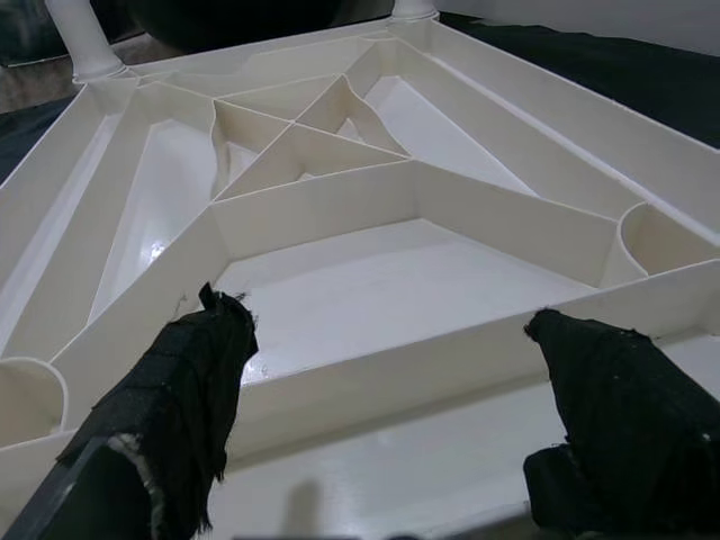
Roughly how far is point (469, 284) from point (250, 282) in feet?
0.328

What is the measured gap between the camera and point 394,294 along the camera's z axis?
0.198 meters

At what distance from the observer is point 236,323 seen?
0.317ft

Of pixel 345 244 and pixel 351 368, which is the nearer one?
pixel 351 368

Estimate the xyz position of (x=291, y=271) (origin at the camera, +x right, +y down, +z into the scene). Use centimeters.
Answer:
(-3.3, 0.1, 21.7)

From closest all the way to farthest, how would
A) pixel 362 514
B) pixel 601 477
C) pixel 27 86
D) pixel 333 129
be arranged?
pixel 601 477, pixel 362 514, pixel 333 129, pixel 27 86

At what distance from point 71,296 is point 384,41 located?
33.4 centimetres

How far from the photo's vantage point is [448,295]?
0.634ft

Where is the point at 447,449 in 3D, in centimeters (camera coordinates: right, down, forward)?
(2.6, 5.5, 13.9)

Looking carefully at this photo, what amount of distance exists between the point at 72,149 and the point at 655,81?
1.332ft

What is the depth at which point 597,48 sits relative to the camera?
1.277ft

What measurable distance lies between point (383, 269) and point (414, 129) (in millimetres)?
163

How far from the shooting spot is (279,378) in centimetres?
12.7

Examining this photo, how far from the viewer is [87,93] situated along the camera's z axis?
38.8cm

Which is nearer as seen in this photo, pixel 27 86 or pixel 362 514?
pixel 362 514

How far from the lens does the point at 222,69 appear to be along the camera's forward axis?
41.6cm

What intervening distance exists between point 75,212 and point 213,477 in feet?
0.657

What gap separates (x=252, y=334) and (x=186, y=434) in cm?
3.9

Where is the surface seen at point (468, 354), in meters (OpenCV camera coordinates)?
(0.032, 0.026, 0.139)

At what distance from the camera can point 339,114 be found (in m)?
0.330

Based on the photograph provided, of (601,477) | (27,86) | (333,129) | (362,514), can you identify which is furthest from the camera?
(27,86)

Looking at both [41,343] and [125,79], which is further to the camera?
[125,79]

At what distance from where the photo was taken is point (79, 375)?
140mm
